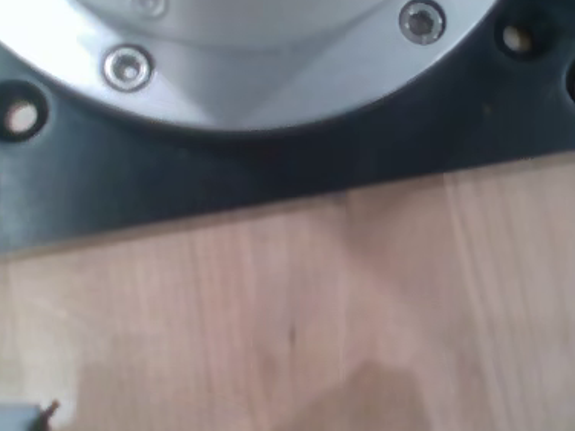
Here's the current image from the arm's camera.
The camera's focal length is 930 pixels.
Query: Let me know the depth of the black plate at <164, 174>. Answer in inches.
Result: Depth: 6.9 inches.
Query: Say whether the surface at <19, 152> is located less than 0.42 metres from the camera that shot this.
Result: Yes.
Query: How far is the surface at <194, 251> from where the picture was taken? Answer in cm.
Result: That's 18.0 centimetres.
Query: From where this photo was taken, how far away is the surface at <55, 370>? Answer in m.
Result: That's 0.178 metres.
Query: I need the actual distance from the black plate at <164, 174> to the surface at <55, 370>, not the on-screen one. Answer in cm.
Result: I get 4.1 centimetres.
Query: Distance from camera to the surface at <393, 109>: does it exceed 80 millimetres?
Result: Yes.
